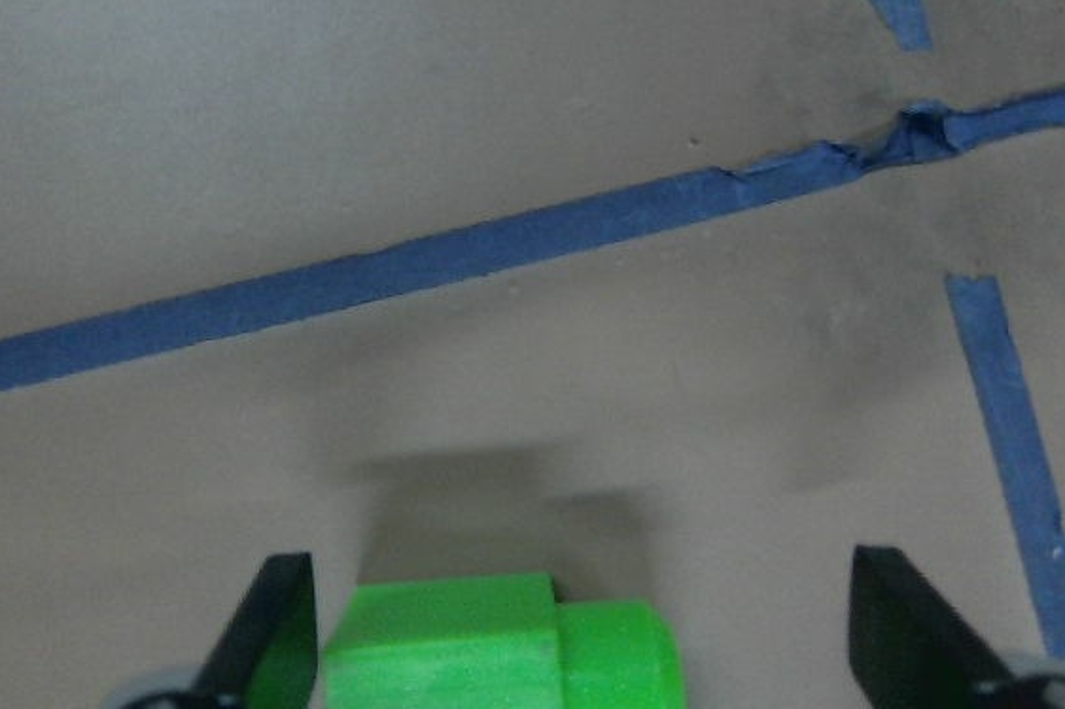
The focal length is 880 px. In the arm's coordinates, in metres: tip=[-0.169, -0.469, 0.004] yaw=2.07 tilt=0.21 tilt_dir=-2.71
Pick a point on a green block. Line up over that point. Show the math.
Green block: pixel (481, 641)
Where the gripper would land: (572, 555)
Error right in the picture: about -0.018 m
Error up in the picture: about -0.005 m
Picture right, in the arm's axes = (cos(yaw), sin(yaw)) = (cos(2.07), sin(2.07)) = (-0.479, 0.878)
Picture up, in the arm's axes = (-sin(yaw), cos(yaw)) = (-0.878, -0.479)
Move = error right * picture right + error up * picture up = -0.018 * (-0.479, 0.878) + (-0.005) * (-0.878, -0.479) = (0.013, -0.013) m
New position = tip + move = (-0.169, -0.469) + (0.013, -0.013) = (-0.156, -0.482) m
Distance to move = sqrt(0.013^2 + (-0.013)^2) = 0.018 m
Lined up to begin with (within 0.02 m)? 0.018 < 0.02, so yes
